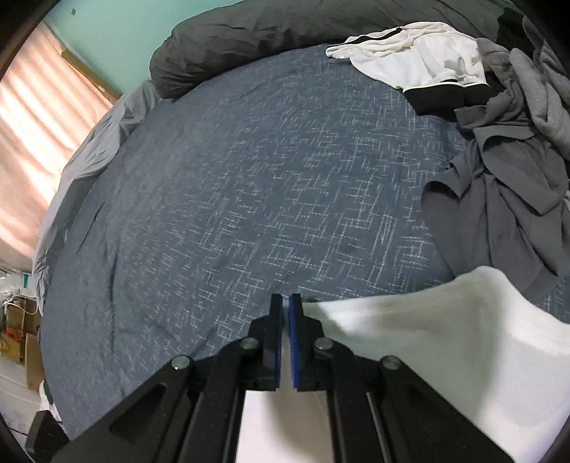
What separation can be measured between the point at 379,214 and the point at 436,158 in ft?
0.196

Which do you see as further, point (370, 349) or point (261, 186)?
point (261, 186)

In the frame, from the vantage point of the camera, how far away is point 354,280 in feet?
0.351

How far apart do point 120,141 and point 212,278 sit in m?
0.774

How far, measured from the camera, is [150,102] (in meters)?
0.592

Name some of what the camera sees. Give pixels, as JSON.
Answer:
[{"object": "dark grey rolled duvet", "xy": [285, 32]}]

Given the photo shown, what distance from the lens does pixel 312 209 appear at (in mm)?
134

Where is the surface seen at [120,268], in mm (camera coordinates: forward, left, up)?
(207, 196, -29)

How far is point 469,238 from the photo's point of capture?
8.5 cm

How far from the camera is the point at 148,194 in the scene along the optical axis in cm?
24.5

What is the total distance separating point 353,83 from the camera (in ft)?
0.575

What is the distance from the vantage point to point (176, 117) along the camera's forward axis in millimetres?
355

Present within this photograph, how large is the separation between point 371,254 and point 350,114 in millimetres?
125

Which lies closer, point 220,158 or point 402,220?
point 402,220

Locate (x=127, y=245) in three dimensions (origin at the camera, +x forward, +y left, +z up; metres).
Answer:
(0.218, 0.192, -0.002)

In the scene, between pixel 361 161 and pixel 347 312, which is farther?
pixel 361 161

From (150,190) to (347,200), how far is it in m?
0.250

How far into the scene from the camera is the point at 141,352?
142 mm
